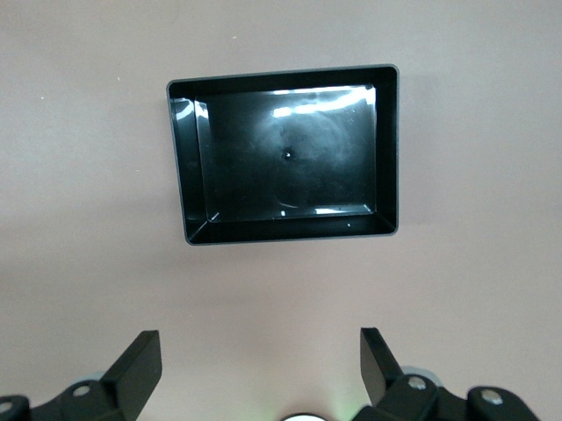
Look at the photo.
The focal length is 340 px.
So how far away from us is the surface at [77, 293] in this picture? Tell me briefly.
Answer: Depth: 65.0 cm.
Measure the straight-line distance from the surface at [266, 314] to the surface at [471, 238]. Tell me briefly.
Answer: Roughly 39.3 cm in a straight line.
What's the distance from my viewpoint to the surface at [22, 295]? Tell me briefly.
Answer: Depth: 65.5 cm.
